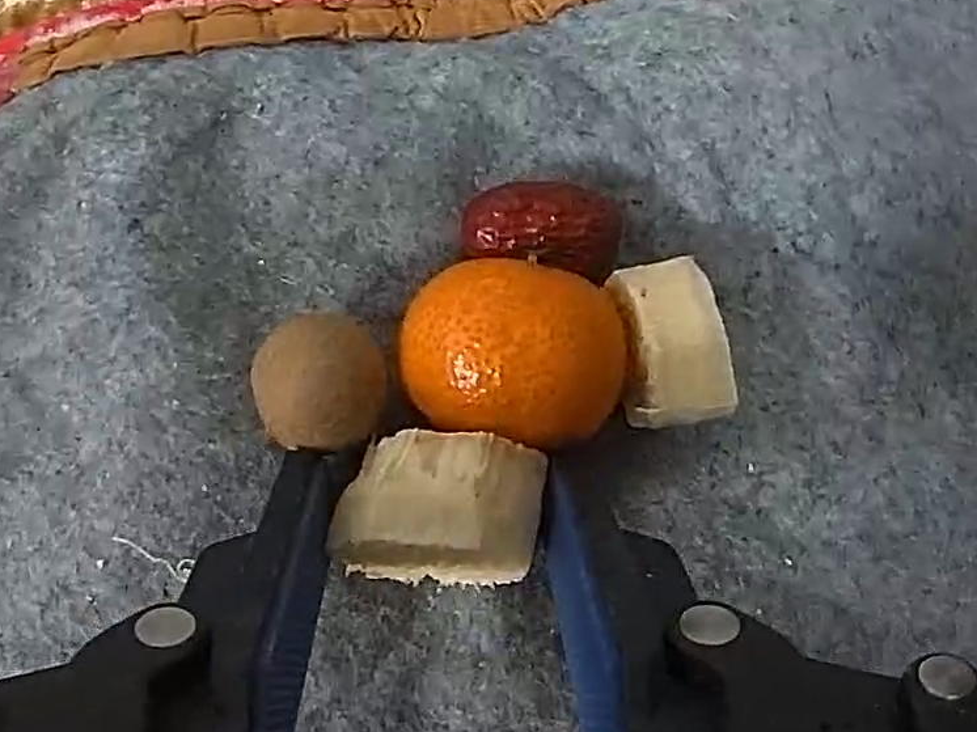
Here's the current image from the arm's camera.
**Question:** Ignore everything else; how wide is the mandarin at (x=507, y=346)?
**Answer:** 3.4 cm.

**Question:** Tell me the distance from the camera to the mandarin at (x=507, y=346).
**Answer:** 11.4 cm.

